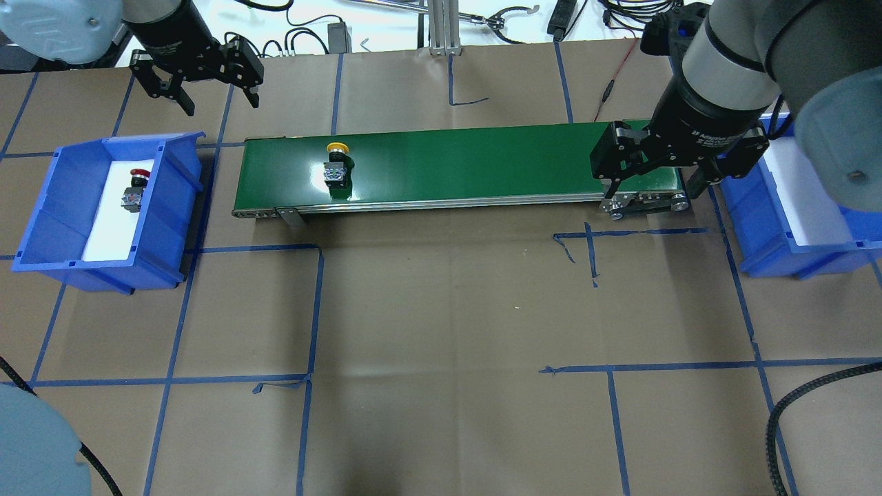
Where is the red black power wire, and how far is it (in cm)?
(608, 91), 100.4 cm
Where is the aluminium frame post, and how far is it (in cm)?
(444, 16), 97.8 cm
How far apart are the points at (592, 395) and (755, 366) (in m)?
0.27
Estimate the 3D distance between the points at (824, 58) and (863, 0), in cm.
2.9
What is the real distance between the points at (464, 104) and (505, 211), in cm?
27.0
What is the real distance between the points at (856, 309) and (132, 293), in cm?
125.0
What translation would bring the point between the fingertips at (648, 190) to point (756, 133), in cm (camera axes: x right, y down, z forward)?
5.8, -4.1, -9.5
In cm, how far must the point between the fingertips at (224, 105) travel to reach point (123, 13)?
18.9
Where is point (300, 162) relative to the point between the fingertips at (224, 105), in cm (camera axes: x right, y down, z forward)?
4.1, 4.2, 22.0
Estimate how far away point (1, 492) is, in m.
0.21
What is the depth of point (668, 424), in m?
0.74
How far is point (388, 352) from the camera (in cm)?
80.6
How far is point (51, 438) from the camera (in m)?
0.24
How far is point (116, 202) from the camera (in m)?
0.92
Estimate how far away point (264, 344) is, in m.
0.83
